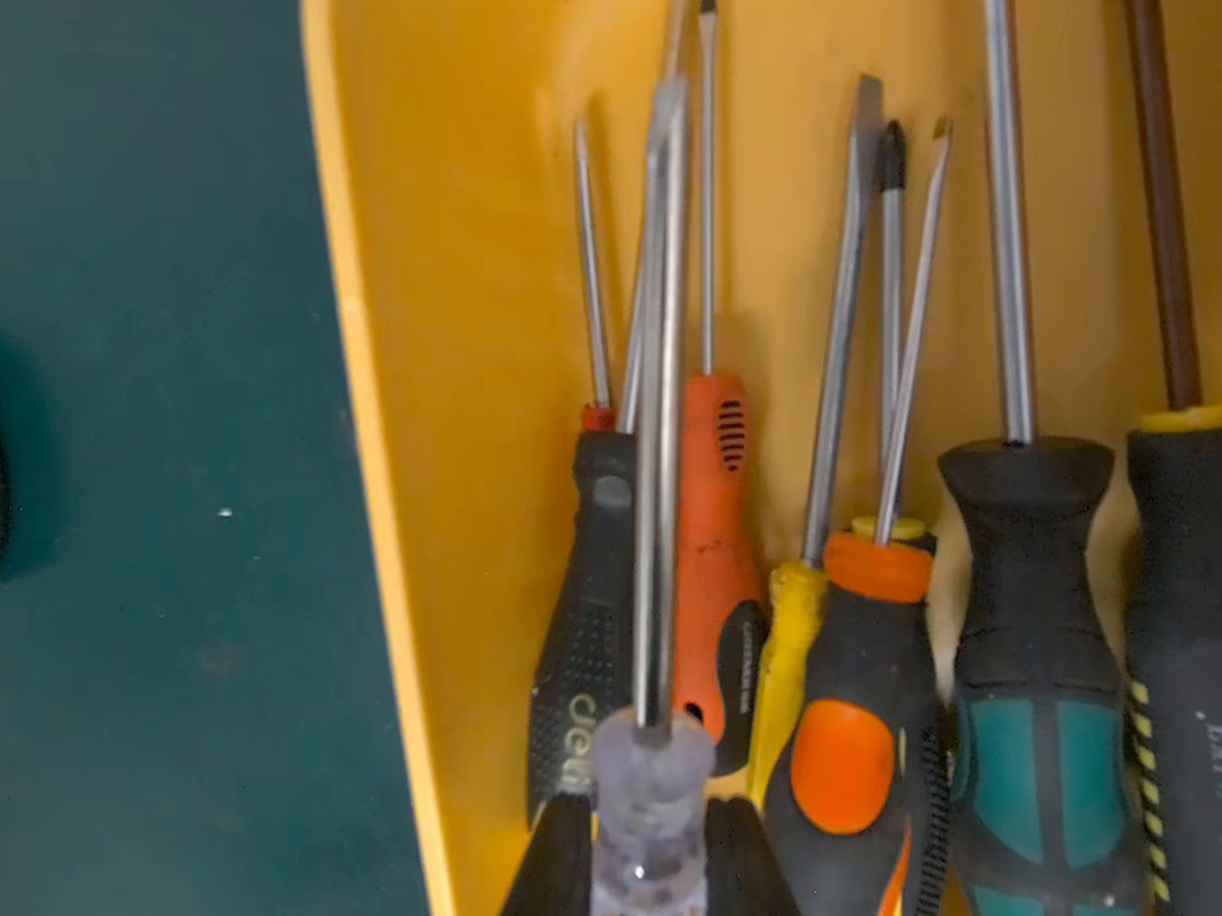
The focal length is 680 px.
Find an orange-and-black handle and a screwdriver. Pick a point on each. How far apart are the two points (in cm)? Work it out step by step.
Orange-and-black handle: at (840, 802), depth ≈ 12.8 cm
Screwdriver: at (1043, 832), depth ≈ 12.1 cm
Gap across the image ≈ 3.4 cm
Depth gap = 12.8 - 12.1 = 0.7 cm
Straight-line distance = sqrt(gap across the image^2 + depth gap^2) = sqrt(3.4^2 + 0.7^2) = 3.5 cm
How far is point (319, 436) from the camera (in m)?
0.224
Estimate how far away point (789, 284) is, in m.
0.155
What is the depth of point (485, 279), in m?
0.144
